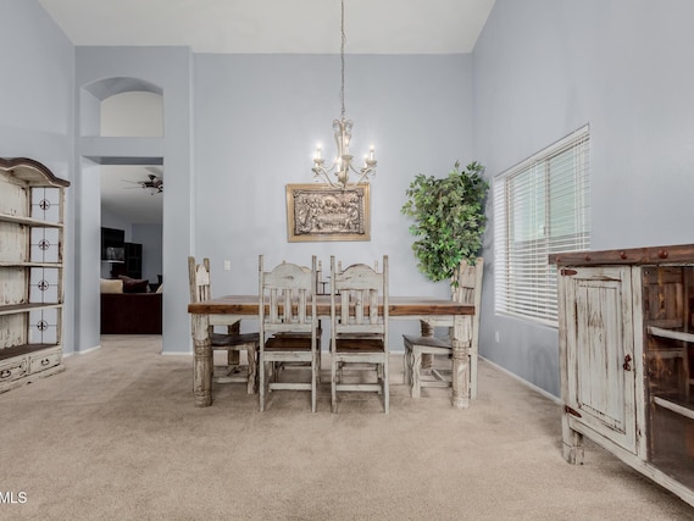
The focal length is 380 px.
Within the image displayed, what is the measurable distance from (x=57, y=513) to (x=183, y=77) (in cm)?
456

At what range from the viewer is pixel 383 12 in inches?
169

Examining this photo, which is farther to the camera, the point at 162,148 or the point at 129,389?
the point at 162,148

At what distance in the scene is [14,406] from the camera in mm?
2714

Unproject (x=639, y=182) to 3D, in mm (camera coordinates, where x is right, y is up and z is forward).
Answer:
(1665, 446, 2251)

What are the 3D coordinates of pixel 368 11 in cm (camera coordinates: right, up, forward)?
(24, 278, 426)

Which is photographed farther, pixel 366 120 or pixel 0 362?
pixel 366 120

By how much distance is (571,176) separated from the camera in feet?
9.95

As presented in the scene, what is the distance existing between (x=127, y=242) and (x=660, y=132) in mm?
12733

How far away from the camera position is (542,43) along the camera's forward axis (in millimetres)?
3244

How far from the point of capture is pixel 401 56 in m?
4.86

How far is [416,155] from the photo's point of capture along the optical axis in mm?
4845

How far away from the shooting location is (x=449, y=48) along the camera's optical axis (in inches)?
189

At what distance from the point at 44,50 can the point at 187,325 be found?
3.43 metres

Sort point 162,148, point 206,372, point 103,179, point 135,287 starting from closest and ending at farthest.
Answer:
point 206,372, point 162,148, point 135,287, point 103,179

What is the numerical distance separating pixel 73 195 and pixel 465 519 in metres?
5.07

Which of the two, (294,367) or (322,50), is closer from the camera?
(294,367)

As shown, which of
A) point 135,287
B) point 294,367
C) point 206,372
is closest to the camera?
point 206,372

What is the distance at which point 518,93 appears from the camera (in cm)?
364

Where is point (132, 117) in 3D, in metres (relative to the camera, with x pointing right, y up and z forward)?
(-3.67, 2.43, 6.33)

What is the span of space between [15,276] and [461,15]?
5.45 meters

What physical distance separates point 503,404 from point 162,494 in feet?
7.77

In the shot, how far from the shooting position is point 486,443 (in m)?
2.27
